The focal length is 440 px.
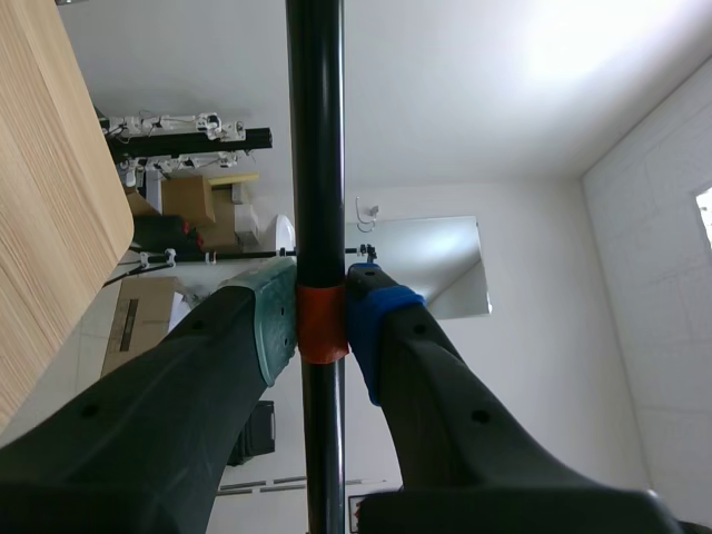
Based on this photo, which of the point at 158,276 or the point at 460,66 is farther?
the point at 158,276

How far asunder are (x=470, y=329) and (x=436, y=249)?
20.26 inches

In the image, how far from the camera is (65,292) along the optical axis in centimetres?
45.0

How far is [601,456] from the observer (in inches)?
91.60

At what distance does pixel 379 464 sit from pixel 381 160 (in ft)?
5.304

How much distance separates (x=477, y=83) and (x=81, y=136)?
1644 mm

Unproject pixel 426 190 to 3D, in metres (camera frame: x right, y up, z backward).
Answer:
(0.393, 0.457, -2.701)

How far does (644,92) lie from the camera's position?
1.894 m

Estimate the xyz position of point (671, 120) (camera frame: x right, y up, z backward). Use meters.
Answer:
(1.371, 0.641, -1.910)

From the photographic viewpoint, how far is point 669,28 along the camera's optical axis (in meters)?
1.546

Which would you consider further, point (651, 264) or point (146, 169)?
point (651, 264)

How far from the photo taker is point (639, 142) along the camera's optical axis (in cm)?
213.0

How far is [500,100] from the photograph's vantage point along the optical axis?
1.913m

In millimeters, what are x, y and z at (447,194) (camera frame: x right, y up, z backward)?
(522, 436, -2694)

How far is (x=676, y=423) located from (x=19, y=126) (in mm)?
2603

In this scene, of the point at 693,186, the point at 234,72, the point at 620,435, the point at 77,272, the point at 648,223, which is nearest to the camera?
the point at 77,272

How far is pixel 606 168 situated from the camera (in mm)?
2412

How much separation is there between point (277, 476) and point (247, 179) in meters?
1.597

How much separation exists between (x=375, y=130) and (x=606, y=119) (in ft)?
3.675

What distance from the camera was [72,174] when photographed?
47.2 centimetres

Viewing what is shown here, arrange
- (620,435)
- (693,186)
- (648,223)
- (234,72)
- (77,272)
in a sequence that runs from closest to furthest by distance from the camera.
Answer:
(77,272)
(234,72)
(693,186)
(648,223)
(620,435)

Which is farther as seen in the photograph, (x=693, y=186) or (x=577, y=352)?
(x=577, y=352)

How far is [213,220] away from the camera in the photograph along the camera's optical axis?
7.578 feet
